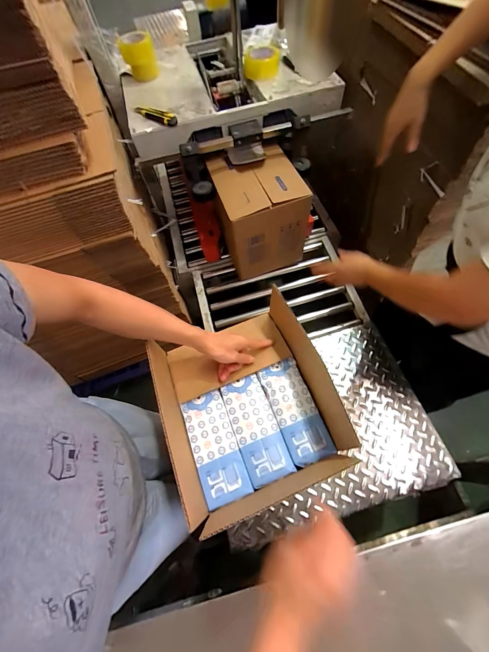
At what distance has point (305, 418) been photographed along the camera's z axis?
577 millimetres

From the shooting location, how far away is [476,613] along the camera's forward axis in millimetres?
587

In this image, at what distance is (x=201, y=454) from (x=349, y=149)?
4.819 ft

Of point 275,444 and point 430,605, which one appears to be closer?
point 275,444

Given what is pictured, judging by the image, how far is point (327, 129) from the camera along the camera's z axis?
128.1cm

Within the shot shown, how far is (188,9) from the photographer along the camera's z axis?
1.22 meters

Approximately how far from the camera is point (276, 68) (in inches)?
38.51

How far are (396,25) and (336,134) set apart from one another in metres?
0.46

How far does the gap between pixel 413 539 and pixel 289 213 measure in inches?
34.45

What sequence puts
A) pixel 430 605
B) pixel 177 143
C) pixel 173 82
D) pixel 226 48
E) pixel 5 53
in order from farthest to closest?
1. pixel 226 48
2. pixel 173 82
3. pixel 177 143
4. pixel 430 605
5. pixel 5 53

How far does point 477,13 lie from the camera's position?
1.628ft

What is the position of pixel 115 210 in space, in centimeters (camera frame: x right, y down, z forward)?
(-32.5, -29.5, 68.0)

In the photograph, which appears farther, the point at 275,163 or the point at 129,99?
the point at 129,99

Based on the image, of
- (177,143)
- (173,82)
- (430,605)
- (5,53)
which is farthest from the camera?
(173,82)

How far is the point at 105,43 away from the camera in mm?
999

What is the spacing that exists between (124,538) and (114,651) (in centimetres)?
39.0

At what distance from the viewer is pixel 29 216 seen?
635 millimetres

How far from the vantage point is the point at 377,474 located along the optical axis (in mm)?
850

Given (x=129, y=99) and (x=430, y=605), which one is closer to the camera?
(x=430, y=605)

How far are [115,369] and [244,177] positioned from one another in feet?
3.84

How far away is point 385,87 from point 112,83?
3.461 feet

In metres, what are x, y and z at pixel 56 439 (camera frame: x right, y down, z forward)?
(-0.159, 0.095, 0.238)

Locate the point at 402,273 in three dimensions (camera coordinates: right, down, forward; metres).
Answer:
(0.331, -0.113, 0.571)
